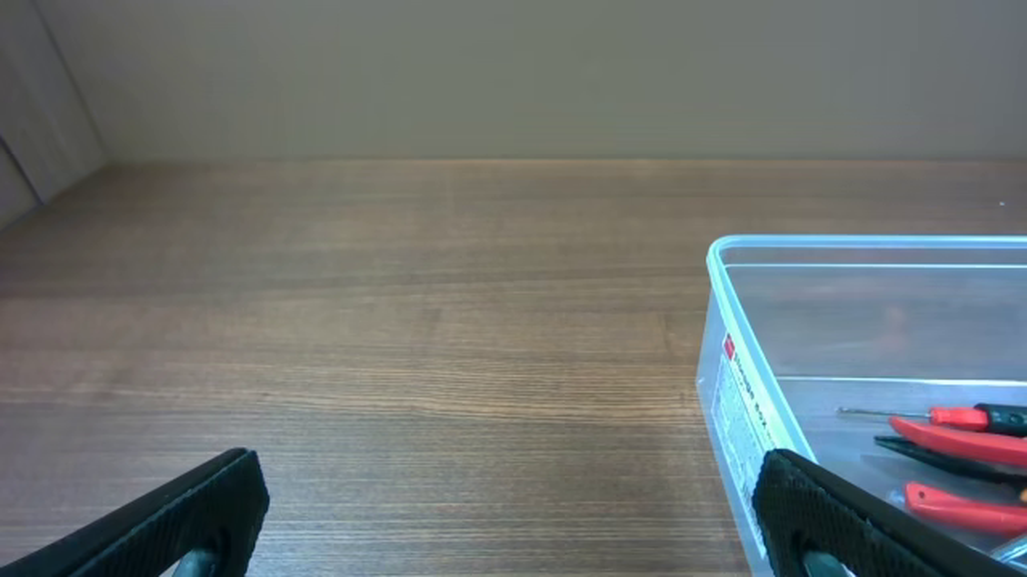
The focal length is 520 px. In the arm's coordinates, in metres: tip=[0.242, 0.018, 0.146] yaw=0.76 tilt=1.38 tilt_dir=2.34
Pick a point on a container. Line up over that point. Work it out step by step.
Container: at (860, 321)
Going straight down, the gripper lands: below the image
Error right in the image ~ 0.196 m
Error up in the image ~ 0.171 m
Image right, in the arm's axes = (cos(yaw), sin(yaw)) = (cos(0.76), sin(0.76)) = (0.725, 0.689)
Image up, in the arm's axes = (-sin(yaw), cos(yaw)) = (-0.689, 0.725)
Move = error right * image right + error up * image up = 0.196 * (0.725, 0.689) + 0.171 * (-0.689, 0.725) = (0.024, 0.259) m
New position = tip + move = (0.242, 0.018) + (0.024, 0.259) = (0.266, 0.277) m
Distance to move = sqrt(0.024**2 + 0.259**2) = 0.260 m
Lined up already (within 0.02 m)? 0.260 >= 0.02, so no
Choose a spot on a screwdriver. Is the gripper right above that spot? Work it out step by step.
Screwdriver: at (1000, 419)
Going straight down, the gripper lands: below the image
Error right in the image ~ 0.259 m
Error up in the image ~ 0.126 m
Image right, in the arm's axes = (cos(yaw), sin(yaw)) = (cos(0.76), sin(0.76)) = (0.725, 0.689)
Image up, in the arm's axes = (-sin(yaw), cos(yaw)) = (-0.689, 0.725)
Move = error right * image right + error up * image up = 0.259 * (0.725, 0.689) + 0.126 * (-0.689, 0.725) = (0.101, 0.270) m
New position = tip + move = (0.242, 0.018) + (0.101, 0.270) = (0.343, 0.288) m
Distance to move = sqrt(0.101**2 + 0.270**2) = 0.288 m
Lined up (within 0.02 m)? 0.288 >= 0.02, so no
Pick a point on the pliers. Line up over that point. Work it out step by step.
Pliers: at (942, 447)
Going straight down, the gripper lands: below the image
Error right in the image ~ 0.218 m
Error up in the image ~ 0.109 m
Image right, in the arm's axes = (cos(yaw), sin(yaw)) = (cos(0.76), sin(0.76)) = (0.725, 0.689)
Image up, in the arm's axes = (-sin(yaw), cos(yaw)) = (-0.689, 0.725)
Move = error right * image right + error up * image up = 0.218 * (0.725, 0.689) + 0.109 * (-0.689, 0.725) = (0.083, 0.229) m
New position = tip + move = (0.242, 0.018) + (0.083, 0.229) = (0.325, 0.247) m
Distance to move = sqrt(0.083**2 + 0.229**2) = 0.244 m
Lined up already (within 0.02 m)? 0.244 >= 0.02, so no
